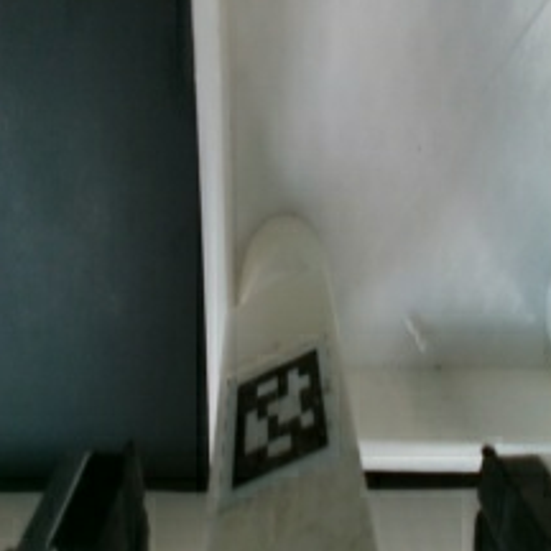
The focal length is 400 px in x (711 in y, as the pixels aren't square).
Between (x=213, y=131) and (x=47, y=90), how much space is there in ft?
0.19

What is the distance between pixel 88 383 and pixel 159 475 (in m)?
0.04

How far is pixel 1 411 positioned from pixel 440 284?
0.17 metres

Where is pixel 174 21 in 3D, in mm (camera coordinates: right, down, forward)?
(-32, -45, 127)

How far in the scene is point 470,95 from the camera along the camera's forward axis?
0.13m

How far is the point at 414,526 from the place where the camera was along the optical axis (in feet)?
0.55

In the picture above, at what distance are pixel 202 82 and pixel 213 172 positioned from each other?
1.5 centimetres

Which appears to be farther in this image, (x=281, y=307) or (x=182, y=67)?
(x=182, y=67)

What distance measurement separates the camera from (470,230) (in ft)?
0.47

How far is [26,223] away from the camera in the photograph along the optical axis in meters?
0.14

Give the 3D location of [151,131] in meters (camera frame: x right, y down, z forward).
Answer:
(-0.042, -0.027, 0.136)

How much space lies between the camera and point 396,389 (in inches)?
6.26

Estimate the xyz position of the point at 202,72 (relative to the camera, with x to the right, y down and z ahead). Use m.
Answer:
(-0.022, -0.034, 0.120)

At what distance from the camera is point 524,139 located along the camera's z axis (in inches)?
5.35

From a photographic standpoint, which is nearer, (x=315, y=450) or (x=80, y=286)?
(x=315, y=450)

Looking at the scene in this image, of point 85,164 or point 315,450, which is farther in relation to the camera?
point 85,164

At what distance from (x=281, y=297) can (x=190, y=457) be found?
0.08 meters

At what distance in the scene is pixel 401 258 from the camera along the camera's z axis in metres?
0.15

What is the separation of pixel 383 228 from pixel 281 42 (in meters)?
0.05

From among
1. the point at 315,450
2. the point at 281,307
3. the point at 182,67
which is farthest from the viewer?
the point at 182,67

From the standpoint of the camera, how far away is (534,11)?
12.6 centimetres

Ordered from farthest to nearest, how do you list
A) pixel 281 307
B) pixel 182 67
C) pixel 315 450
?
pixel 182 67 > pixel 281 307 > pixel 315 450

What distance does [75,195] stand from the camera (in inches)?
5.57
